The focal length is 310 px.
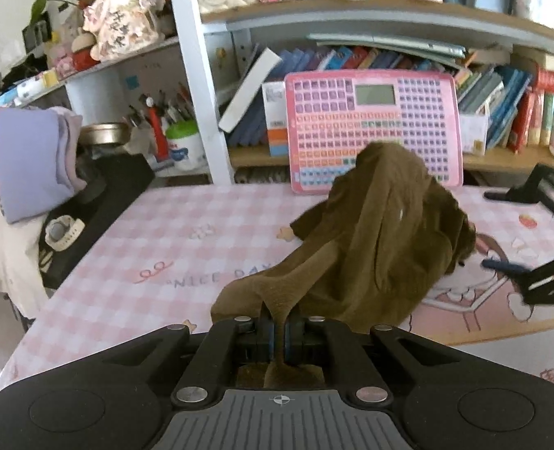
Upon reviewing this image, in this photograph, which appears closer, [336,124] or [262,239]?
[262,239]

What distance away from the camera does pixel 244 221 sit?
1.594 ft

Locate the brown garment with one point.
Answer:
[368,243]

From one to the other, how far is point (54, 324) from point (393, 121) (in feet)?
2.06

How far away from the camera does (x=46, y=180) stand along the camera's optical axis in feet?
1.46

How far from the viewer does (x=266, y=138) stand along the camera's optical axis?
0.62 meters

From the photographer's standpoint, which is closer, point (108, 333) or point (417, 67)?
point (108, 333)

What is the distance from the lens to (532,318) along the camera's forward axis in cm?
25.0

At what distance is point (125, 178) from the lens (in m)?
0.59

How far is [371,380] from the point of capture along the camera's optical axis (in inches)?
2.50

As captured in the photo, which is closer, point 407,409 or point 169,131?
point 407,409

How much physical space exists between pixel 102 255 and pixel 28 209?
190mm

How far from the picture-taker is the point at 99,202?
0.53 metres

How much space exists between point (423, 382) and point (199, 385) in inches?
2.06

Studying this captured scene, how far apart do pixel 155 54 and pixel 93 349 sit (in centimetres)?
79.9

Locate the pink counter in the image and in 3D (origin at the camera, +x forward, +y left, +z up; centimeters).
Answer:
[126, 259], at (44.5, 24.0, -5.5)

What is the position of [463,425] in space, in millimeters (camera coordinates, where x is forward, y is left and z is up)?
(42, -37, -39)

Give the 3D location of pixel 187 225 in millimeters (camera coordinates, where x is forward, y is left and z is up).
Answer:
(499, 150, -1)

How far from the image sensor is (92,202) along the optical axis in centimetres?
52.6
